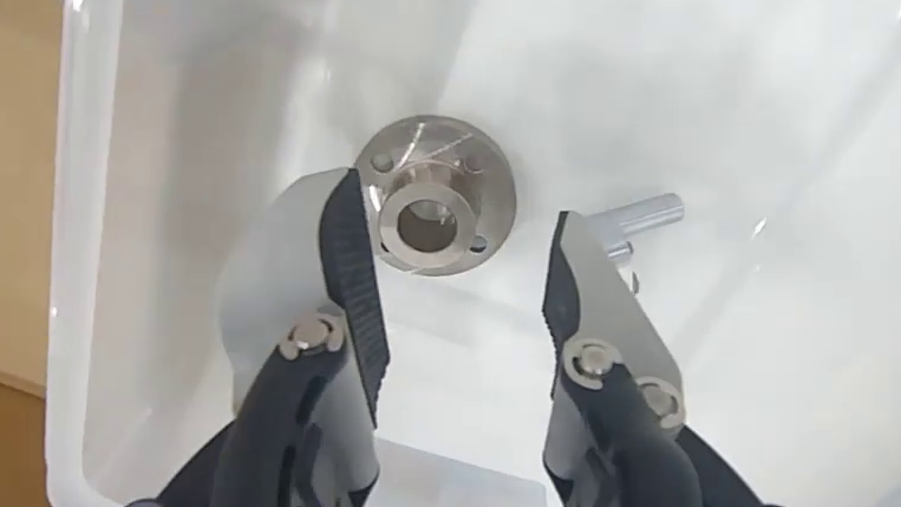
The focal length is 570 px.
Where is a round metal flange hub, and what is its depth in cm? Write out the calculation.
Pixel: (438, 184)
Opposite edges: (423, 116), (456, 272)
Apparent size = √((456 - 423)² + (272 - 116)²) = 159 px
True size ≈ 5.0 cm
Depth = focal length · true size / apparent size = 570 · 5.0 / 159 = 17.9 cm
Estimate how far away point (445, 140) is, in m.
0.169
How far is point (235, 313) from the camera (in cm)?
10.2
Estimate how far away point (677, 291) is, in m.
0.201
